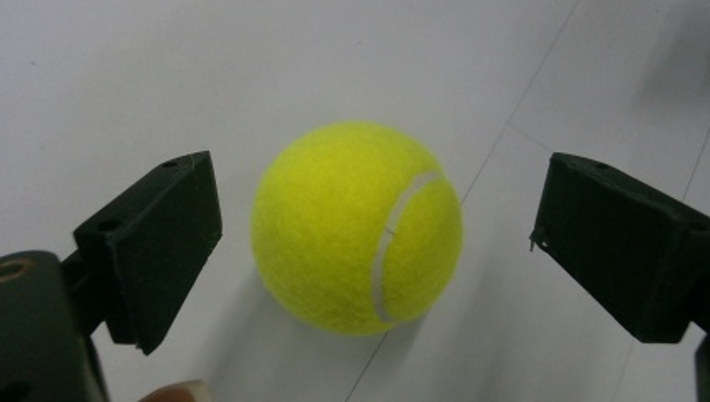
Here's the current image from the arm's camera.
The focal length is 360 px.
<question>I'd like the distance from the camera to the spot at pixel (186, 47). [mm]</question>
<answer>167 mm.</answer>
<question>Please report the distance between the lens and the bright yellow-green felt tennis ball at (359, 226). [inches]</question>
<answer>3 in.</answer>
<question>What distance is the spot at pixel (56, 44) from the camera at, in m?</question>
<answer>0.16 m.</answer>
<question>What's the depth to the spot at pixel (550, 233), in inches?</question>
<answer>3 in.</answer>
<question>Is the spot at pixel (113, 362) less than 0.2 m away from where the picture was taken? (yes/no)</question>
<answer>Yes.</answer>
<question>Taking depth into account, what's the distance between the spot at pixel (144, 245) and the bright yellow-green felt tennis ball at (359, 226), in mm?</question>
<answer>44 mm.</answer>
